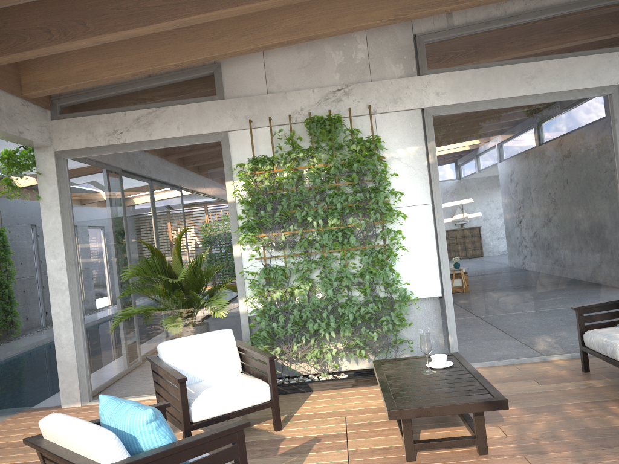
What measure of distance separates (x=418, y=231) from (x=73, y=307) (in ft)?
11.9

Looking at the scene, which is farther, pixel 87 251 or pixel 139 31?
pixel 87 251

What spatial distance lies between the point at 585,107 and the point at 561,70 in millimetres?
449

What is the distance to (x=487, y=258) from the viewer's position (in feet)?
17.7

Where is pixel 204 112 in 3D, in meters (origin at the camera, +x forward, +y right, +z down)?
(5.48, -1.08, -1.23)

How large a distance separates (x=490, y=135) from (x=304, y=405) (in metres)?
3.20

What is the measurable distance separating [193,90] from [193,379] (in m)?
2.93

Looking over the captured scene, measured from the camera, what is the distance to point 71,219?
559cm

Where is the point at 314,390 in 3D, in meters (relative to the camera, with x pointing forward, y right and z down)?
(5.15, 0.04, 1.52)

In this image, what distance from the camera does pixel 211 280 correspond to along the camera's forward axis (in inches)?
218

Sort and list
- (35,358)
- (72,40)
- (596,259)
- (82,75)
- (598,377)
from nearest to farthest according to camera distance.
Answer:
(72,40)
(598,377)
(82,75)
(596,259)
(35,358)

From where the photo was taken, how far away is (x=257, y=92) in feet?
18.0

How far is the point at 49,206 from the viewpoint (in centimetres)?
555

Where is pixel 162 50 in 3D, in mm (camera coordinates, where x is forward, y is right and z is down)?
(4995, -1371, -1692)

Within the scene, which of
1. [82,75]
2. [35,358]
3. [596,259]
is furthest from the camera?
[35,358]

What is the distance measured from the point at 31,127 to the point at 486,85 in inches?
177

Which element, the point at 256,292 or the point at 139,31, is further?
the point at 256,292

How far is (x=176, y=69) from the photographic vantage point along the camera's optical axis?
218 inches

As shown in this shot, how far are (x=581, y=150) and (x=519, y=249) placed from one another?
1.17 m

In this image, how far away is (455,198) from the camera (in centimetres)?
542

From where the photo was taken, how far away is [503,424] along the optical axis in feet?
12.6

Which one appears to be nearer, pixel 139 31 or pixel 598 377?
pixel 139 31

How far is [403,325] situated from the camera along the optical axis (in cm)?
535
